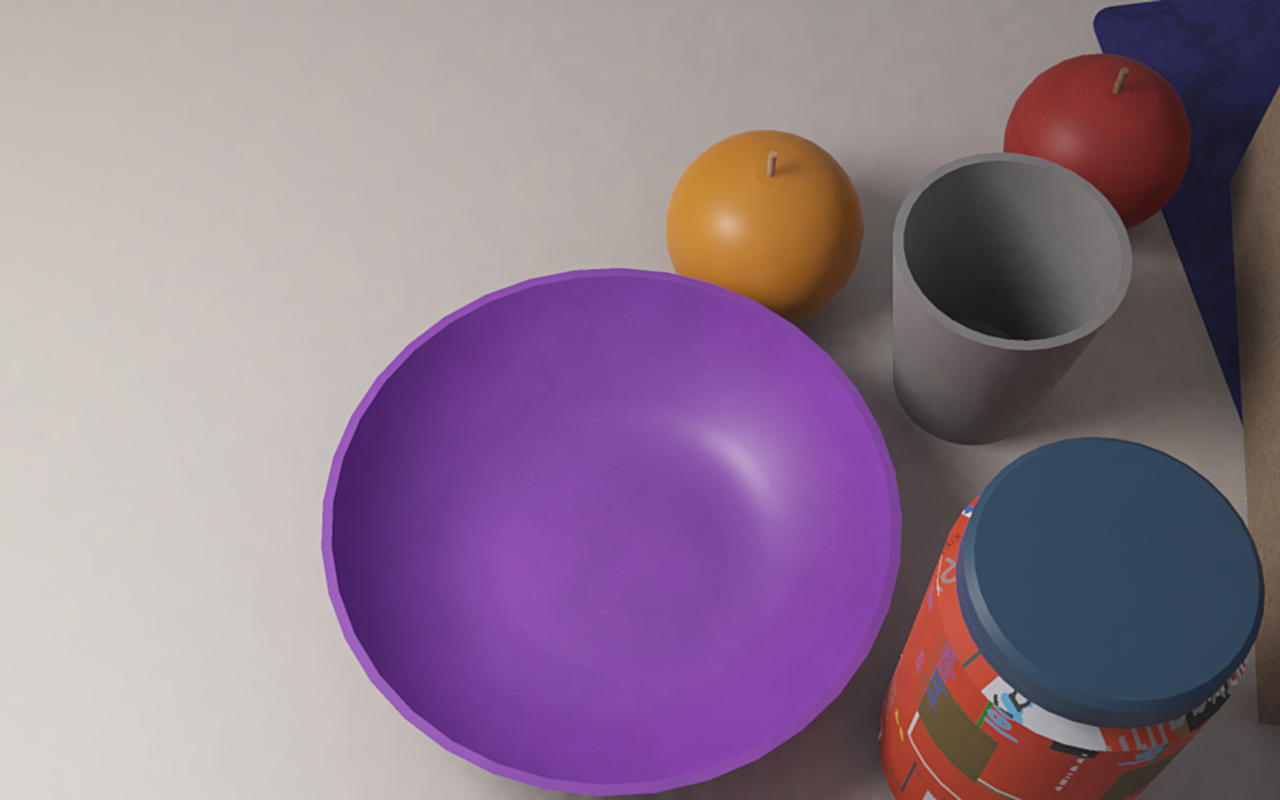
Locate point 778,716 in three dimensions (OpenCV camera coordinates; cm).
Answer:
(3.9, 8.9, 46.8)

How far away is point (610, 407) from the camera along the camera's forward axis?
1.773ft

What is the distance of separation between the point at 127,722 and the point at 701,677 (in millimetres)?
171

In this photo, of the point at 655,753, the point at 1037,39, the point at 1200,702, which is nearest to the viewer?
the point at 1200,702

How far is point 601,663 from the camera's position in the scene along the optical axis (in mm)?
503

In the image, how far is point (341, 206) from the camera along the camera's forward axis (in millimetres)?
589

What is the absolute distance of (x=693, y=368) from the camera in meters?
0.54

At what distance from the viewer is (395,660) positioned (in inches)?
18.77

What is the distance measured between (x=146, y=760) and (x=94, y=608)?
53 millimetres

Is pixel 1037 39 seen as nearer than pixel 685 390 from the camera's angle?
No

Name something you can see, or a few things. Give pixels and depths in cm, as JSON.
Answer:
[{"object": "jar", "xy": [1073, 630], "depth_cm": 36.7}]

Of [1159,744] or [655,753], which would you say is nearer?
[1159,744]

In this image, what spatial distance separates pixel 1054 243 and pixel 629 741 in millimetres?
201

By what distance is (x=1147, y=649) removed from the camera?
0.36 meters

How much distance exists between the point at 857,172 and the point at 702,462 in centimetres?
13.2

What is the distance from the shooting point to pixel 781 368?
0.52 meters

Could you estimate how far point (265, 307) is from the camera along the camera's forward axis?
56.9 centimetres

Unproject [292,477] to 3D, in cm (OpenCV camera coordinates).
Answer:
(-11.2, 2.5, 53.7)
